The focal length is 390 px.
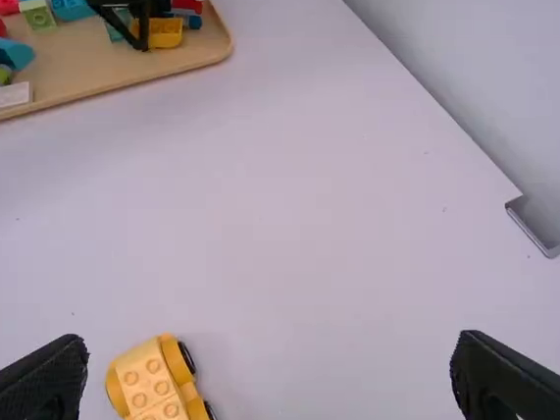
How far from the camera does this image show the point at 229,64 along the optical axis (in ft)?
1.58

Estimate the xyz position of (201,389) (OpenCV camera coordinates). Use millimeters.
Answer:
(-61, 139, 294)

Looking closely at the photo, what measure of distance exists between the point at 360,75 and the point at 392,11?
114 millimetres

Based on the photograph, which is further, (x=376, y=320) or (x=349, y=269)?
(x=349, y=269)

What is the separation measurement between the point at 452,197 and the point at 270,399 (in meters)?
0.26

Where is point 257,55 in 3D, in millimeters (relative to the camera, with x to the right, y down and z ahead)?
(-29, -197, 491)

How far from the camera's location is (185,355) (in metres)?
0.29

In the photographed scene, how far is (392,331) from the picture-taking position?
323 millimetres

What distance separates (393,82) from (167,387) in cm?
41.5

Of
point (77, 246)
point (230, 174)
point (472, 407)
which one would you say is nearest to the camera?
point (472, 407)

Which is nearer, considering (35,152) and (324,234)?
(324,234)

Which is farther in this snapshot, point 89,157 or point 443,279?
point 89,157

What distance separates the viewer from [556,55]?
349 millimetres

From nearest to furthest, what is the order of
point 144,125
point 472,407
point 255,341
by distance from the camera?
point 472,407, point 255,341, point 144,125

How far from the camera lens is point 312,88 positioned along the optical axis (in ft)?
1.52

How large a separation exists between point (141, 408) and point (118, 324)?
0.287ft

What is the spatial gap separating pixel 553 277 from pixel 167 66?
0.47 meters

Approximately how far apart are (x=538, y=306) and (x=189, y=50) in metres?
0.47

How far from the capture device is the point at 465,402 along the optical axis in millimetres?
91

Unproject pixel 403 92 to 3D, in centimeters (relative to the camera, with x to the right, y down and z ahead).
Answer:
(14.9, -14.2, 46.9)

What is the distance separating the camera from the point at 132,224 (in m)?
0.36

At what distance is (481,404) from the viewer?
0.08 meters

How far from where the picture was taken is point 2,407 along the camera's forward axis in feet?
0.21
